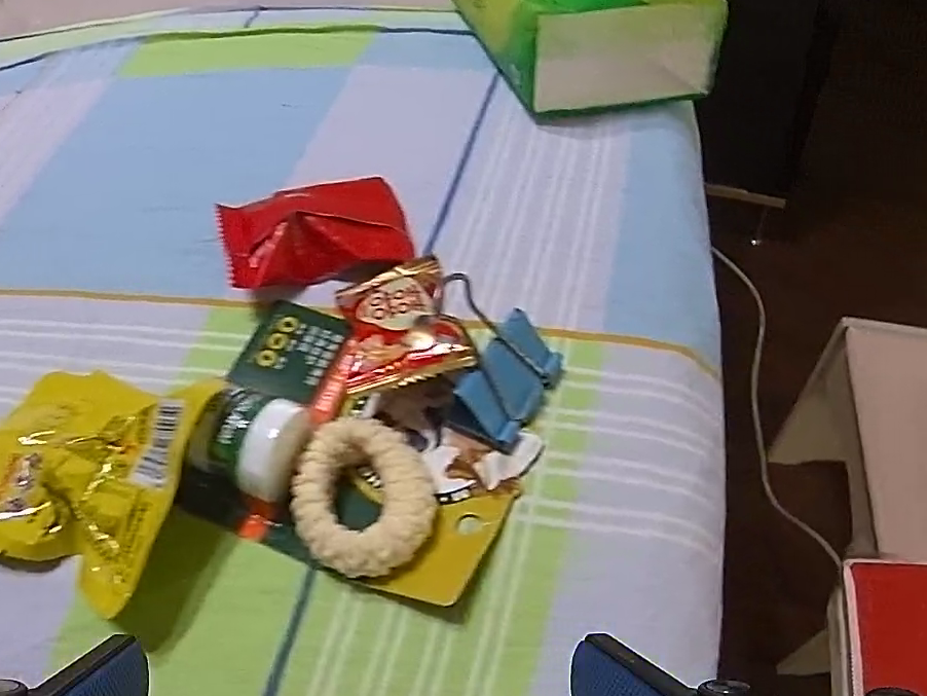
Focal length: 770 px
Find a green-and-yellow card and give the pixel.
Answer: (458, 549)
Estimate how far from the lens the small white-capped bottle is. (in cm) Leave out the unit.
Answer: 23.3
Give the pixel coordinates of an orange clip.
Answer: No orange clip in this image.
